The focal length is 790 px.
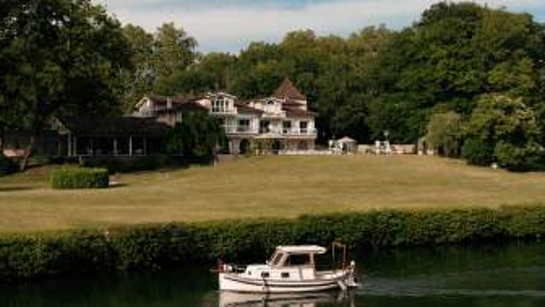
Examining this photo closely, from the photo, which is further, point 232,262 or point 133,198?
point 133,198

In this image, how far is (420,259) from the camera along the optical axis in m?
52.0

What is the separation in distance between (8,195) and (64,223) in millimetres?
15233

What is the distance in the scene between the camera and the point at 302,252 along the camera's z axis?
42.2 metres

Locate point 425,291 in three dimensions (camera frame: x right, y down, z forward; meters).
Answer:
(7.89, 7.15, 41.51)

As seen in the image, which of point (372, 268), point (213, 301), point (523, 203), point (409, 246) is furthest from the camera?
point (523, 203)

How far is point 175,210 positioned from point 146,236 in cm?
1294

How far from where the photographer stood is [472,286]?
42.8 meters

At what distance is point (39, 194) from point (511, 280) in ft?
129

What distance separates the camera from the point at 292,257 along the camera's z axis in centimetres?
4525

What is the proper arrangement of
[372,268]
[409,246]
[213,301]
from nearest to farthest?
[213,301]
[372,268]
[409,246]

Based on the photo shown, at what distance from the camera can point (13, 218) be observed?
5221cm

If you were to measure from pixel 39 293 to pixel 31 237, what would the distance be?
400 centimetres

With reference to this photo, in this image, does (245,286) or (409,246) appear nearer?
(245,286)

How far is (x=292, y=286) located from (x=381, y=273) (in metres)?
7.66

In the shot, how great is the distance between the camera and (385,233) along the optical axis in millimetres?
55982

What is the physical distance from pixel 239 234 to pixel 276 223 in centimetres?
286

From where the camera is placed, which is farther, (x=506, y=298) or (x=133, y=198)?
(x=133, y=198)

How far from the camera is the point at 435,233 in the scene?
190ft

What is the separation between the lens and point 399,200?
6881 centimetres

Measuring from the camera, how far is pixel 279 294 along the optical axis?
40.8 meters

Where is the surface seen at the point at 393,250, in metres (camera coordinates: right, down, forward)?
(8.32, 6.75, 55.37)

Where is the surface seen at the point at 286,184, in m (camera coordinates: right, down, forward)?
(1.30, 3.01, 77.03)
